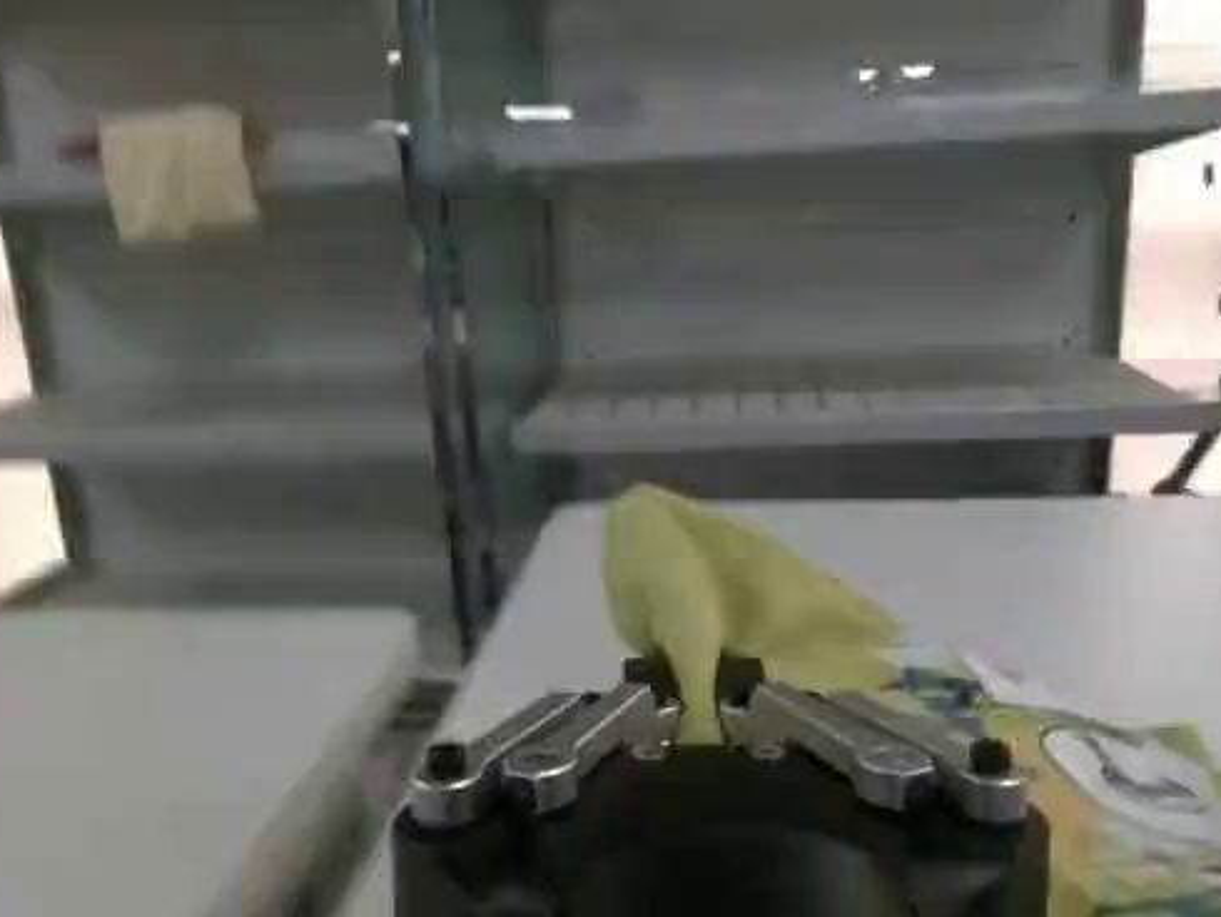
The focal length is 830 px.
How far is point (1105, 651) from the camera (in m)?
0.391
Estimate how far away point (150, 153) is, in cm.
103.1
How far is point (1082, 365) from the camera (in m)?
1.235
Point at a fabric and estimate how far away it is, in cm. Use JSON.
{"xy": [173, 150], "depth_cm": 103.0}
